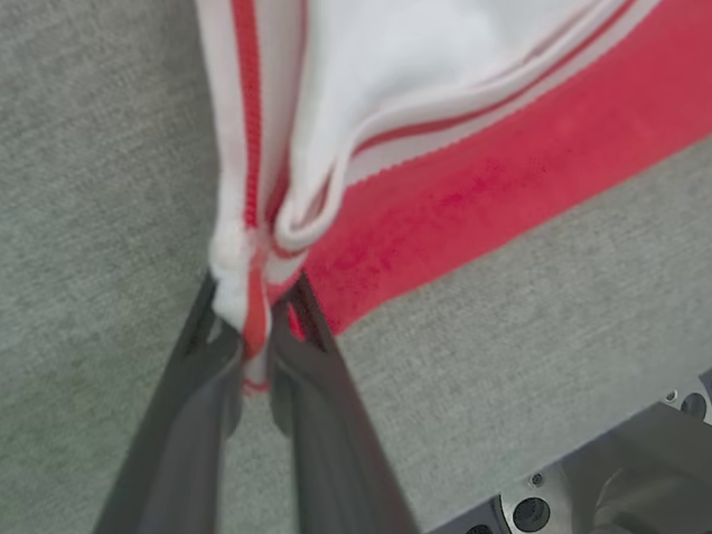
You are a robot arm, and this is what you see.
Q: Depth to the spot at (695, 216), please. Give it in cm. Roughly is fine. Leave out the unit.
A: 14
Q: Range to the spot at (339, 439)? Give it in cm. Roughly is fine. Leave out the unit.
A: 7
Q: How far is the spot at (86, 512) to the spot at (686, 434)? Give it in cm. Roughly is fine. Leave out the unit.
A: 36
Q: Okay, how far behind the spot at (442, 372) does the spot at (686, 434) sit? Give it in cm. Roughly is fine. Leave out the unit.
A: 24
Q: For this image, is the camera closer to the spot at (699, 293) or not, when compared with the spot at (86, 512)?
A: Nope
